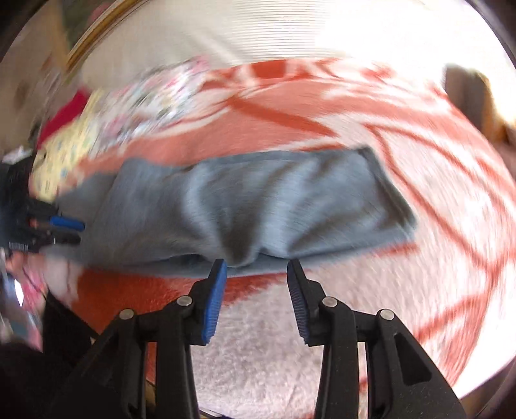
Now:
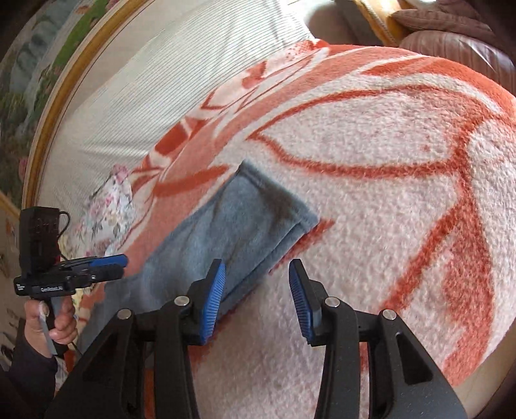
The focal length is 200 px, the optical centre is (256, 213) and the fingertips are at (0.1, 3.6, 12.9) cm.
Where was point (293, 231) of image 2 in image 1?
[396, 235]
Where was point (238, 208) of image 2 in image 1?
[351, 181]
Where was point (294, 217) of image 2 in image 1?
[405, 226]
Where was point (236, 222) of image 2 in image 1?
[346, 192]
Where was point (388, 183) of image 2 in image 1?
[459, 251]
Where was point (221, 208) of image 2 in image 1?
[332, 168]
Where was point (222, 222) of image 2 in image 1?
[330, 182]
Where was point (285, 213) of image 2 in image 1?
[399, 218]
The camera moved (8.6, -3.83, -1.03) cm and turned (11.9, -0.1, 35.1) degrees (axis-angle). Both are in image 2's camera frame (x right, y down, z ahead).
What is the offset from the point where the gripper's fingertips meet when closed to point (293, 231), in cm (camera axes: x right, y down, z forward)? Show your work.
In image 1: (396, 235)
Lens distortion: too large to triangulate
Depth ≈ 14.8 cm
Right of the camera = (x - centre x) × depth / focal length = (293 - 256) × 14.8 / 200 = 2.7 cm
Down from the camera = (y - centre y) × depth / focal length = (231 - 213) × 14.8 / 200 = 1.3 cm
Offset = (right, down, depth) - fingertips = (2.7, 1.3, 14.8) - (0.1, 3.6, 12.9) = (2.6, -2.3, 1.9) cm
Would the fingertips close on that exact spot? no
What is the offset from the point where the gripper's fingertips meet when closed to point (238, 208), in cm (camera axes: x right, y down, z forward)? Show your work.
In image 1: (351, 181)
Lens distortion: small
Without the rotation = (351, 181) rotated by (-11.9, 0.1, -35.1) degrees = (325, 173)
Disparity in x = 325 - 238 = 87 px
Pixels from centre = 325 - 256 = 69 px
Depth = (focal length × move right - pixels from centre × move ahead) / disparity = (200 × 8.6 - 69 × (-1.03)) / 87 = (1720 - (-71.07)) / 87 = 1791.07 / 87 = 20.6 cm
Right of the camera = (x - centre x) × depth / focal length = (238 - 256) × 20.6 / 200 = -1.9 cm
Down from the camera = (y - centre y) × depth / focal length = (208 - 213) × 20.6 / 200 = -0.5 cm
Offset = (right, down, depth) - fingertips = (-1.9, -0.5, 20.6) - (0.1, 3.6, 12.9) = (-2.0, -4.1, 7.7) cm
Would the fingertips close on that exact spot? no
